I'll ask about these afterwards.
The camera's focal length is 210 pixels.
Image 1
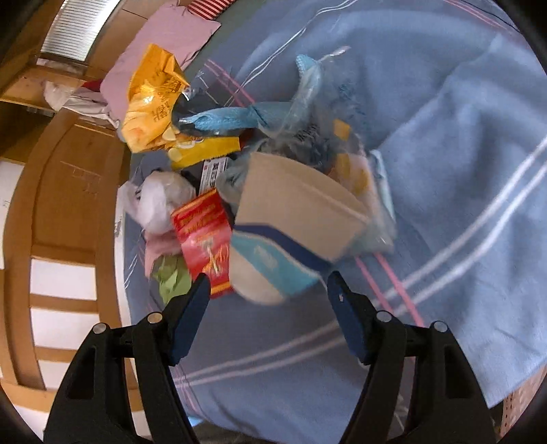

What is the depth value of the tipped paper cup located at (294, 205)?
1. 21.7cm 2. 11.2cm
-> 2
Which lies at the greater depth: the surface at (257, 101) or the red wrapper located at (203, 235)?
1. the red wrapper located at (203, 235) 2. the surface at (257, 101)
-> 2
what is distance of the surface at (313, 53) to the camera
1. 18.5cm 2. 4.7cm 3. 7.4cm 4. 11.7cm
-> 1
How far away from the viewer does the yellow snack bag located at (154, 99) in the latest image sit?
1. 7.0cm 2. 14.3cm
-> 2
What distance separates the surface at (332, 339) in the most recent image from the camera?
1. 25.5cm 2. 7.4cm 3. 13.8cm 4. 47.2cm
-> 3
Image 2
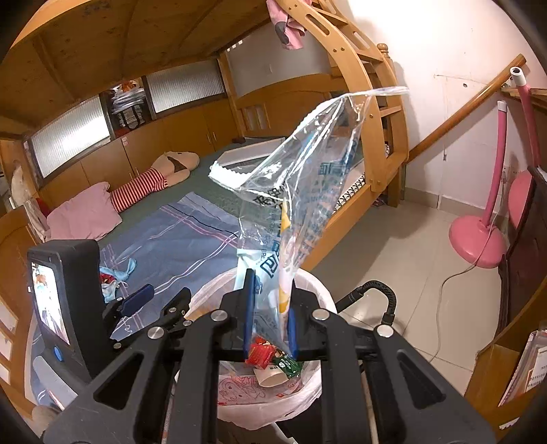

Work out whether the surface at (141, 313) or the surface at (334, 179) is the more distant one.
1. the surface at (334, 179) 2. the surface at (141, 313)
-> 2
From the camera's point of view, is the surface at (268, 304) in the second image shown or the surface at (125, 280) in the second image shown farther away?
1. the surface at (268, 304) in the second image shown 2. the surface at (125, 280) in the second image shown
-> 2
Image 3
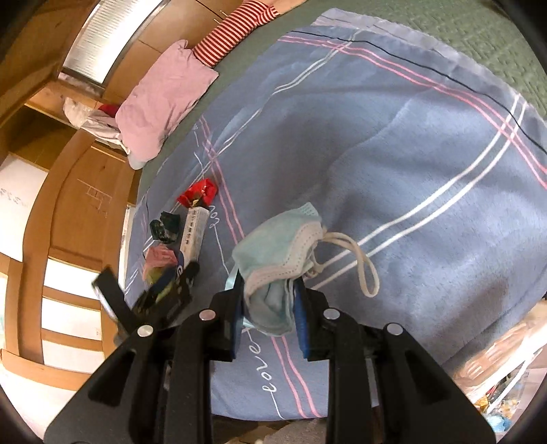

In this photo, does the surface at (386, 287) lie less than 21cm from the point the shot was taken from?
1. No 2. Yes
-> 2
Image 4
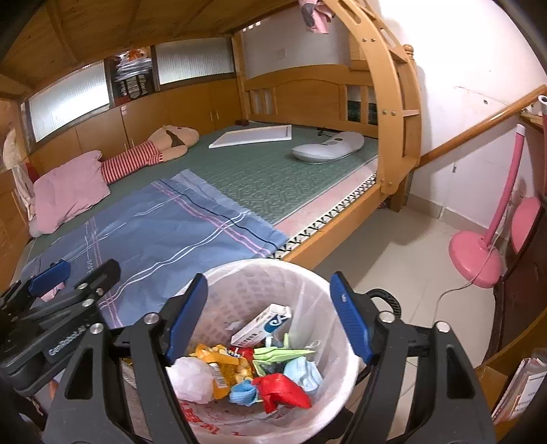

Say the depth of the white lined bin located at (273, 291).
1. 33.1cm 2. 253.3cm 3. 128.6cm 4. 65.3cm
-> 1
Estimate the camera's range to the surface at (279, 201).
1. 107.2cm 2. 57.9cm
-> 2
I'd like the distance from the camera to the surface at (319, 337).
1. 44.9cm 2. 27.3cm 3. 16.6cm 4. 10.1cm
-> 2
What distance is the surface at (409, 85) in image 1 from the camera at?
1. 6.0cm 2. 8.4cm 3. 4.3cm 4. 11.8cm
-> 4
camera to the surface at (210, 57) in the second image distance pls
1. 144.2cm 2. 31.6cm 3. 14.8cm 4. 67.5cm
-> 1
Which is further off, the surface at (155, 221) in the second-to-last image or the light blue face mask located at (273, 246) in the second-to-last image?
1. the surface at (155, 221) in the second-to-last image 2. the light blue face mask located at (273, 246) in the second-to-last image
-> 1
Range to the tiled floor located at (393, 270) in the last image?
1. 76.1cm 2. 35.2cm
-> 1
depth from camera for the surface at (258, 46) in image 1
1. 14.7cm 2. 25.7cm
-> 2
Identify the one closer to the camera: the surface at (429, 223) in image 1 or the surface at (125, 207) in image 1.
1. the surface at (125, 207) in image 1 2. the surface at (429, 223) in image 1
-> 2
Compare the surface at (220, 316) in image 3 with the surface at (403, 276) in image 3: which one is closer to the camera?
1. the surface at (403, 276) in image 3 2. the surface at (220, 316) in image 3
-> 2
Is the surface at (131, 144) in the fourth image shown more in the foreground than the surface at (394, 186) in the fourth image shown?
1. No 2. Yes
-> 1
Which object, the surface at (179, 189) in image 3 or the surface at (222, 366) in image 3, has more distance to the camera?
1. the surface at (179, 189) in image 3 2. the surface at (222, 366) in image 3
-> 1
